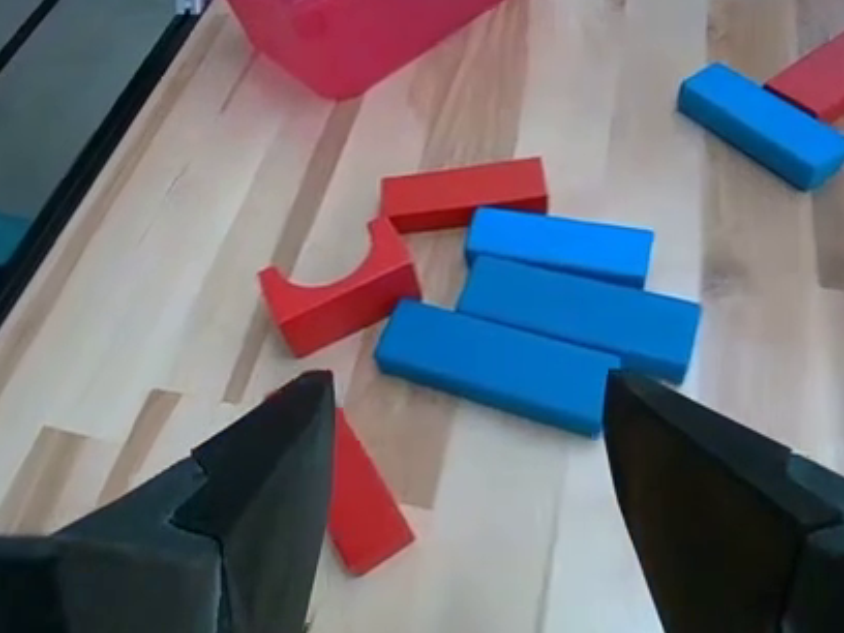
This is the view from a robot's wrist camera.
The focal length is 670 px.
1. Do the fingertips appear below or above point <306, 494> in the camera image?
Above
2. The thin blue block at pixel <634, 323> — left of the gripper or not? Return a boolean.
False
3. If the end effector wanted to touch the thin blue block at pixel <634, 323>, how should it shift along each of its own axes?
Right by 7.5 centimeters, down by 4.5 centimeters and forward by 13.6 centimeters
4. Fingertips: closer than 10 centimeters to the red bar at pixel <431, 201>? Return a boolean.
False
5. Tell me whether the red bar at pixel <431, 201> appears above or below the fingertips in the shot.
Above
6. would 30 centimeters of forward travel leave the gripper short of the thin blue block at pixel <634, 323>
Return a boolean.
False
